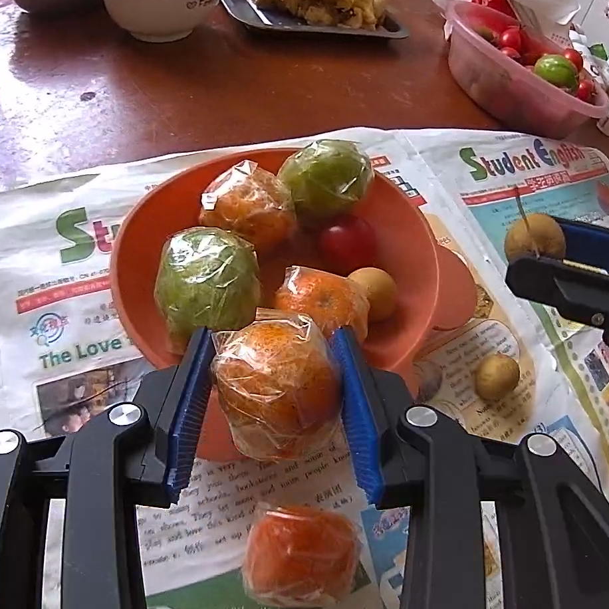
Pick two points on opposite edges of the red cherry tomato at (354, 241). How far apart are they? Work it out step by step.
Real size ≈ 2.8 cm
Edge pixels: (320, 252), (375, 235)
Size in the image = √((375 − 320)² + (252 − 235)²) = 58 px
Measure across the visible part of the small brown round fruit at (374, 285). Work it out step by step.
Real size ≈ 2.5 cm
Edge pixels: (365, 267), (389, 316)
Size in the image = √((389 − 365)² + (316 − 267)²) = 55 px
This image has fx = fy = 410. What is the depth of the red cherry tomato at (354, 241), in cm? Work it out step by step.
Distance from the camera = focal length × real size ÷ size in the image = 410 × 2.8 ÷ 58 = 19.8 cm
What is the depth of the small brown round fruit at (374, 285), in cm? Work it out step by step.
Distance from the camera = focal length × real size ÷ size in the image = 410 × 2.5 ÷ 55 = 18.6 cm
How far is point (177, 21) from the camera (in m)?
0.309
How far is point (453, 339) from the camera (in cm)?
19.7
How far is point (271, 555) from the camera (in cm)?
10.4
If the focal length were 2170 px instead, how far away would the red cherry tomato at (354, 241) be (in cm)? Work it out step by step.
Distance from the camera = focal length × real size ÷ size in the image = 2170 × 2.8 ÷ 58 = 104.8 cm
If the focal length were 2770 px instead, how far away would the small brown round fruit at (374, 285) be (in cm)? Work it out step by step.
Distance from the camera = focal length × real size ÷ size in the image = 2770 × 2.5 ÷ 55 = 125.9 cm
